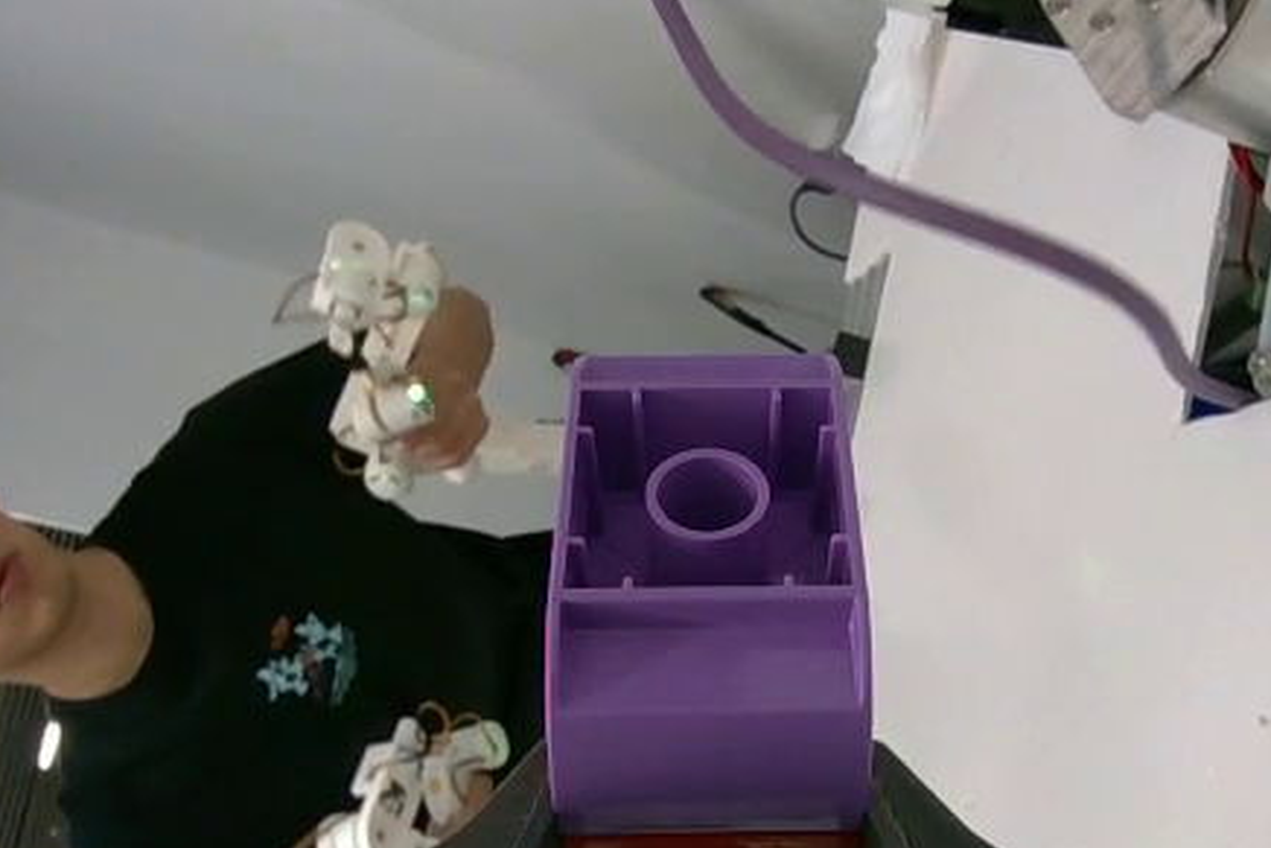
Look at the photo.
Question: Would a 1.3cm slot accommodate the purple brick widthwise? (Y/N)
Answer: N

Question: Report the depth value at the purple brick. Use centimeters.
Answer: 11.3

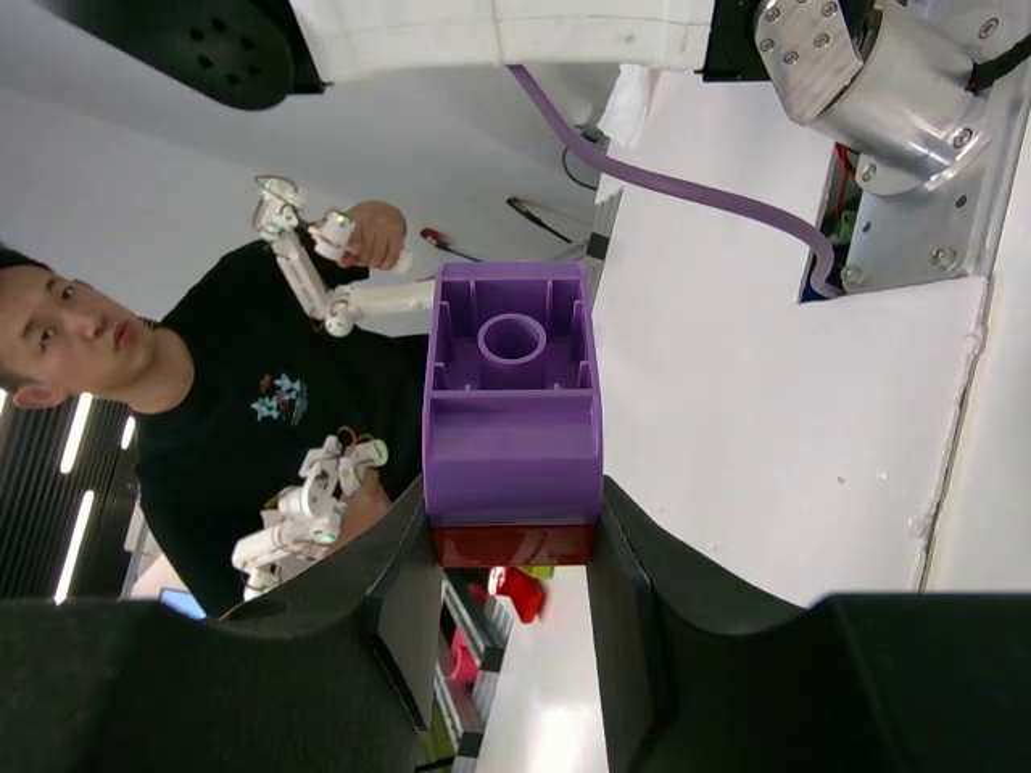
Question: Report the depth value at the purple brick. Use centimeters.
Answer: 11.3

